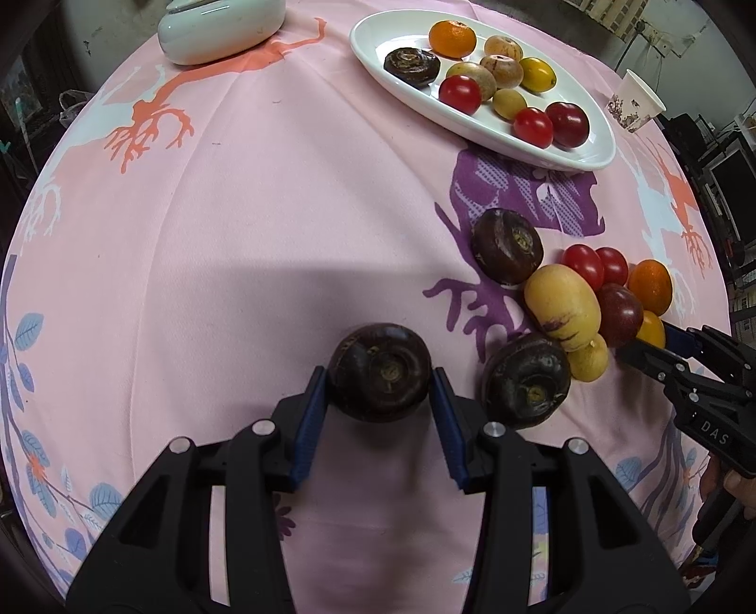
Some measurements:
Which object has less sideways clearance from the picture's right border, the red cherry tomato @ (534, 126) or the dark fruit @ (379, 370)?
Answer: the red cherry tomato
Which direction should the dark fruit @ (379, 370) be nudged, left or right, to bring it sideways toward the red cherry tomato @ (534, 126) in the picture?
Answer: right
Suppose a robot drags the pink cloth @ (219, 218) a little to the left. Relative to the image, is that away from the centre or toward the centre?
Answer: away from the centre
Of the red cherry tomato @ (534, 126) and the dark fruit @ (379, 370), is the dark fruit @ (379, 370) the one that isn't nearer the camera?
Answer: no
From the camera's own point of view, is the pink cloth @ (219, 218) toward its right or left?
Answer: left
